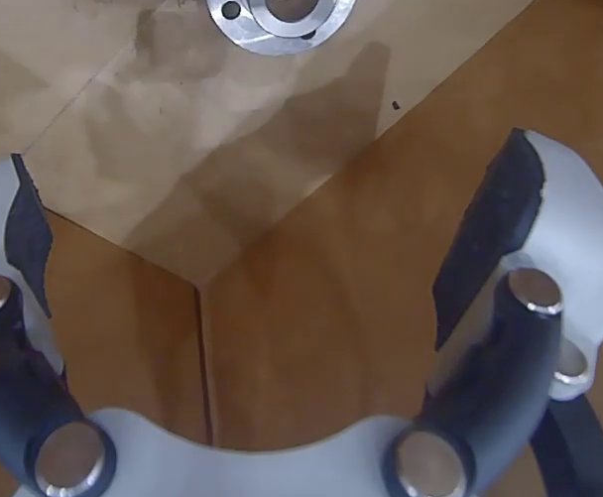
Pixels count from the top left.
[request] Determine whether the spot at pixel (162, 412) is located at a distance greater than 20 inches from the camera. Answer yes or no.
[reply] No.
[request] Depth comparison between the spot at pixel (122, 365) and the spot at pixel (326, 23): which is farther?
[reply] The spot at pixel (122, 365).
[request] how far apart the spot at pixel (254, 362) and the spot at pixel (326, 23)
Give it in inches.
[reply] 5.7 inches.
[request] How do the spot at pixel (128, 116) and the spot at pixel (254, 362) compare, which is closer to the camera?
[reply] The spot at pixel (128, 116).
[request] Which is nearest the camera out of the spot at pixel (525, 158) and the spot at pixel (561, 1)?
[reply] The spot at pixel (525, 158).
[request] Work out how far the spot at pixel (525, 158) is from the spot at pixel (162, 412). Give it in inches.
[reply] 6.5 inches.
[request] Using depth, how far is the spot at pixel (128, 116) from the spot at pixel (561, 1)? Give it in inches.
[reply] 7.0 inches.
